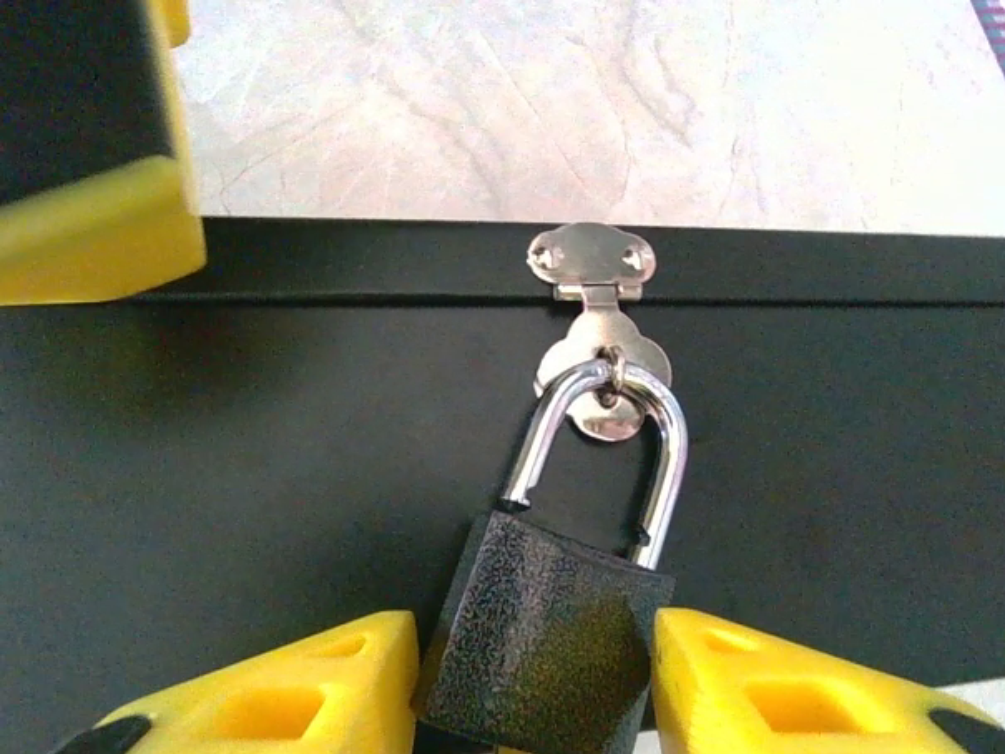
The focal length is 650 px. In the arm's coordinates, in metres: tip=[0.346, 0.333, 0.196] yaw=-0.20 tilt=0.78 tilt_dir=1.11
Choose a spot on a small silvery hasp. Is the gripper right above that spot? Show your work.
Small silvery hasp: at (597, 274)
Where the gripper would land: (534, 646)
Offset right in the picture ≈ 0.012 m
Offset up in the picture ≈ 0.061 m
Picture right, in the arm's axes = (cos(yaw), sin(yaw)) = (cos(-0.20), sin(-0.20)) = (0.980, -0.199)
Picture up, in the arm's axes = (-sin(yaw), cos(yaw)) = (0.199, 0.980)
Move = offset right × picture right + offset up × picture up = 0.012 × (0.980, -0.199) + 0.061 × (0.199, 0.980) = (0.024, 0.057) m
New position = tip + move = (0.346, 0.333) + (0.024, 0.057) = (0.370, 0.390) m
Distance to move = √(0.024² + 0.057²) = 0.062 m
Lined up (within 0.02 m)? 0.062 ≥ 0.02, so no
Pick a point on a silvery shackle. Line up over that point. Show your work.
Silvery shackle: at (668, 474)
Where the gripper would land: (534, 646)
Offset right in the picture ≈ 0.021 m
Offset up in the picture ≈ 0.025 m
Picture right, in the arm's axes = (cos(yaw), sin(yaw)) = (cos(-0.20), sin(-0.20)) = (0.980, -0.199)
Picture up, in the arm's axes = (-sin(yaw), cos(yaw)) = (0.199, 0.980)
Move = offset right × picture right + offset up × picture up = 0.021 × (0.980, -0.199) + 0.025 × (0.199, 0.980) = (0.026, 0.020) m
New position = tip + move = (0.346, 0.333) + (0.026, 0.020) = (0.372, 0.353) m
Distance to move = √(0.026² + 0.020²) = 0.033 m
Lined up already (within 0.02 m)? 0.033 ≥ 0.02, so no
